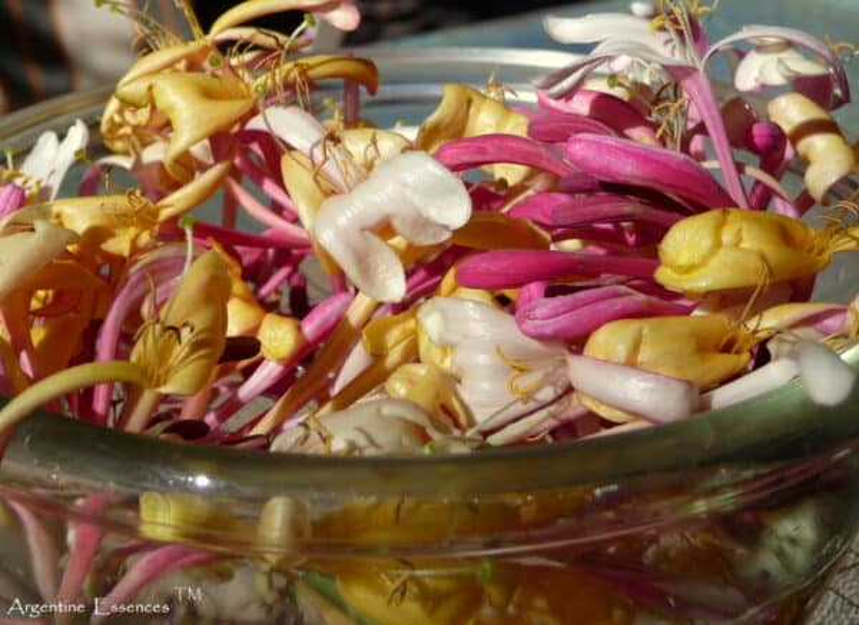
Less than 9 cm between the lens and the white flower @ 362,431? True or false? False
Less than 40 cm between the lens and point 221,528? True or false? True
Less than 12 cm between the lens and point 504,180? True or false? False
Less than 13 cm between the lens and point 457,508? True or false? False
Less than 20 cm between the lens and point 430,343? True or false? False
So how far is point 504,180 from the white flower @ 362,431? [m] 0.063 m
